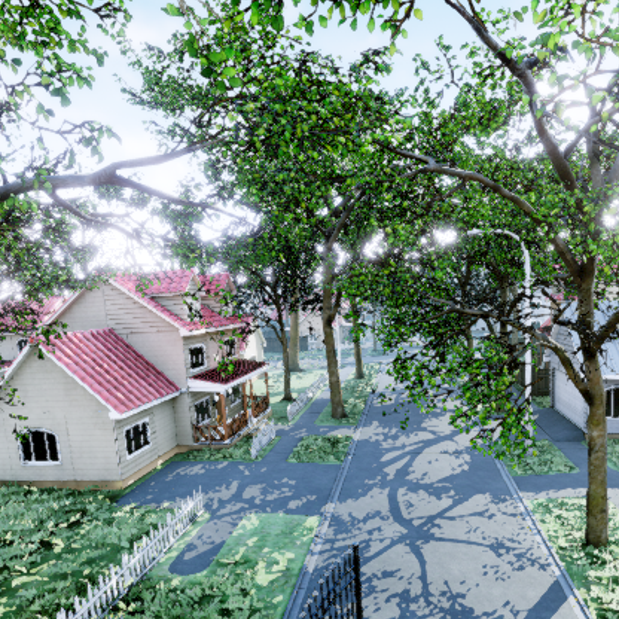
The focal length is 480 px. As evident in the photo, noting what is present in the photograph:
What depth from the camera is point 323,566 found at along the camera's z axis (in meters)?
12.9

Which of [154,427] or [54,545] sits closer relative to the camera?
[54,545]

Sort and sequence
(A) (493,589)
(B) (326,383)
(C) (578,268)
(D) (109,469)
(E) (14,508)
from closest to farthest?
1. (A) (493,589)
2. (C) (578,268)
3. (E) (14,508)
4. (D) (109,469)
5. (B) (326,383)

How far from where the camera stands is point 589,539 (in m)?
12.7

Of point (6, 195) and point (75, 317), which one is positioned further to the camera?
point (75, 317)

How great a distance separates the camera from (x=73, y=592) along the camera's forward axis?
39.5ft

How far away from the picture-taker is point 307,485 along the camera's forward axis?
1899 cm

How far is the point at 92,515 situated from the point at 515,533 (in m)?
14.6

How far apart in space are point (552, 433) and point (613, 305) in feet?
24.0

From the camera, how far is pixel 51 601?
11.7m

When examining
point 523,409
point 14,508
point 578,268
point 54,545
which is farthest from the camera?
point 14,508

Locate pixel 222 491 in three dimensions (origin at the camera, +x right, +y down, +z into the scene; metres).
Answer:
(-3.54, 7.53, 18.85)

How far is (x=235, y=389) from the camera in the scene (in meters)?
31.3

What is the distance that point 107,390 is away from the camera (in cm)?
2028

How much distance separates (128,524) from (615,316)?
1603cm

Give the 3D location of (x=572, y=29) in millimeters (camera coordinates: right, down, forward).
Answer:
(2599, -2716, 4947)

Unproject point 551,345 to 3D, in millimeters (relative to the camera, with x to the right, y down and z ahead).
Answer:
(6704, 1067, 12821)

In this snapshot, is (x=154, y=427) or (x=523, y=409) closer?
(x=523, y=409)

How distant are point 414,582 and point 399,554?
148 cm

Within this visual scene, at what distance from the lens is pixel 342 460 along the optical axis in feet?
72.3

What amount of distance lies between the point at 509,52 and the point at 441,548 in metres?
12.9

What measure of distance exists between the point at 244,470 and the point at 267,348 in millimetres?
53705

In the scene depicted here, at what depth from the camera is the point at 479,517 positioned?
15.1 metres
